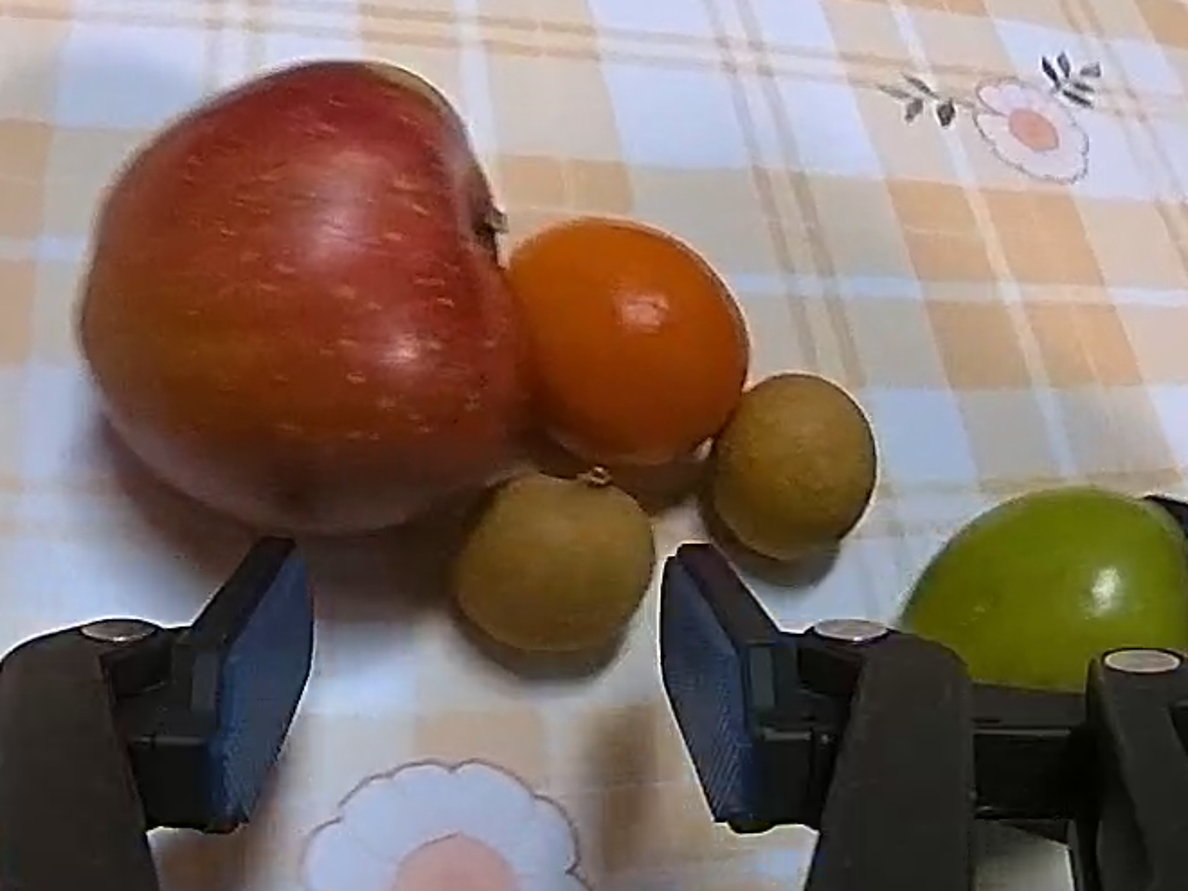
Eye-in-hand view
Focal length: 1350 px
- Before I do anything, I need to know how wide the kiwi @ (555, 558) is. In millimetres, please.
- 26mm
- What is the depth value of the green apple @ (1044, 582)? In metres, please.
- 0.164m
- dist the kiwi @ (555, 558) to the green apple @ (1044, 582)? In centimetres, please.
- 6.6cm
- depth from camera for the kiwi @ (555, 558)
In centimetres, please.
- 17.7cm
